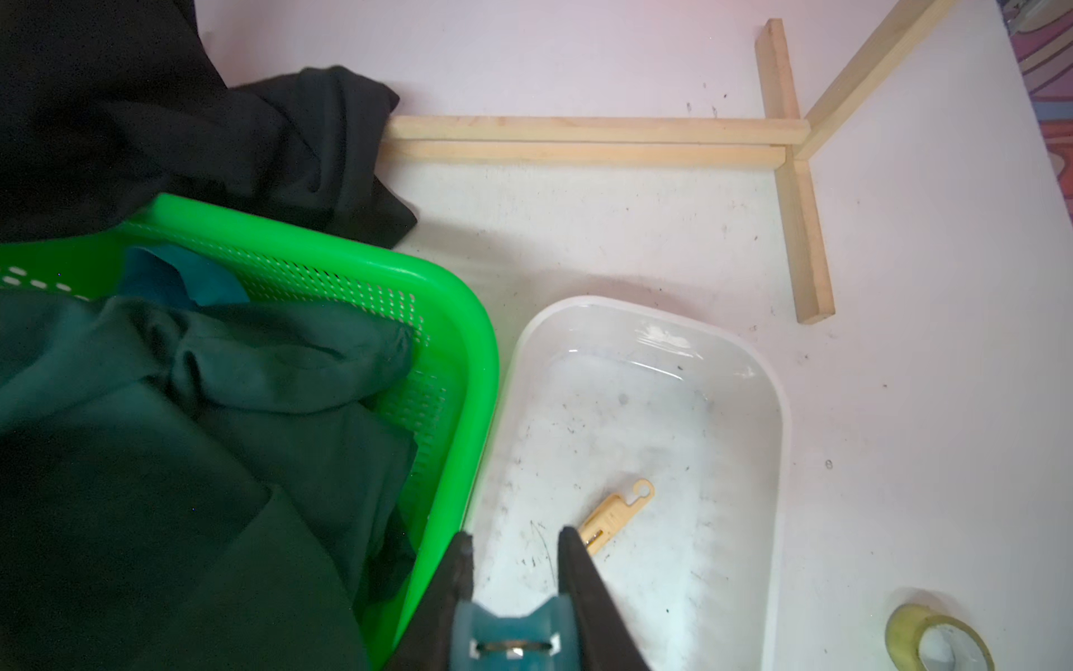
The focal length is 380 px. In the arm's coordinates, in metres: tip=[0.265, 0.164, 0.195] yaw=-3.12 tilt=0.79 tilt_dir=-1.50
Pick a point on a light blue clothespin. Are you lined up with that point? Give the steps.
Light blue clothespin: at (511, 634)
Going straight down, the gripper lands at: (532, 498)
Gap right in the picture ~ 0.000 m
Gap up in the picture ~ -0.008 m
Picture right, in the arm's axes = (cos(yaw), sin(yaw)) = (cos(-3.12), sin(-3.12)) = (-1.000, -0.022)
Picture up, in the arm's axes = (-sin(yaw), cos(yaw)) = (0.022, -1.000)
Move = gap right * picture right + gap up * picture up = 0.000 * (-1.000, -0.022) + (-0.008) * (0.022, -1.000) = (0.000, 0.008) m
Target = tip + move = (0.265, 0.164) + (0.000, 0.008) = (0.265, 0.172) m
Distance to move = sqrt(0.000**2 + 0.008**2) = 0.008 m
Lined up (within 0.02 m)? 0.008 < 0.02, so yes
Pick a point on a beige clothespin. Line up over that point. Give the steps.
Beige clothespin: at (615, 513)
Going straight down, the gripper lands at: (532, 498)
Gap right in the picture ~ 0.057 m
Gap up in the picture ~ -0.007 m
Picture right, in the arm's axes = (cos(yaw), sin(yaw)) = (cos(-3.12), sin(-3.12)) = (-1.000, -0.022)
Picture up, in the arm's axes = (-sin(yaw), cos(yaw)) = (0.022, -1.000)
Move = gap right * picture right + gap up * picture up = 0.057 * (-1.000, -0.022) + (-0.007) * (0.022, -1.000) = (-0.057, 0.006) m
Target = tip + move = (0.265, 0.164) + (-0.057, 0.006) = (0.208, 0.170) m
Distance to move = sqrt((-0.057)**2 + 0.006**2) = 0.057 m
Already lined up (within 0.02 m)? 0.057 >= 0.02, so no
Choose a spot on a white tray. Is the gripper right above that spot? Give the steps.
White tray: at (771, 394)
Going straight down, the gripper lands at: (532, 498)
Gap right in the picture ~ 0.147 m
Gap up in the picture ~ 0.060 m
Picture right, in the arm's axes = (cos(yaw), sin(yaw)) = (cos(-3.12), sin(-3.12)) = (-1.000, -0.022)
Picture up, in the arm's axes = (-sin(yaw), cos(yaw)) = (0.022, -1.000)
Move = gap right * picture right + gap up * picture up = 0.147 * (-1.000, -0.022) + 0.060 * (0.022, -1.000) = (-0.146, -0.063) m
Target = tip + move = (0.265, 0.164) + (-0.146, -0.063) = (0.119, 0.101) m
Distance to move = sqrt((-0.146)**2 + (-0.063)**2) = 0.159 m
Lined up (within 0.02 m)? 0.159 >= 0.02, so no
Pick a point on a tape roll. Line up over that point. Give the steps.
Tape roll: at (935, 639)
Going straight down, the gripper lands at: (532, 498)
Gap right in the picture ~ 0.244 m
Gap up in the picture ~ -0.071 m
Picture right, in the arm's axes = (cos(yaw), sin(yaw)) = (cos(-3.12), sin(-3.12)) = (-1.000, -0.022)
Picture up, in the arm's axes = (-sin(yaw), cos(yaw)) = (0.022, -1.000)
Move = gap right * picture right + gap up * picture up = 0.244 * (-1.000, -0.022) + (-0.071) * (0.022, -1.000) = (-0.246, 0.066) m
Target = tip + move = (0.265, 0.164) + (-0.246, 0.066) = (0.019, 0.230) m
Distance to move = sqrt((-0.246)**2 + 0.066**2) = 0.255 m
Already lined up (within 0.02 m)? 0.255 >= 0.02, so no
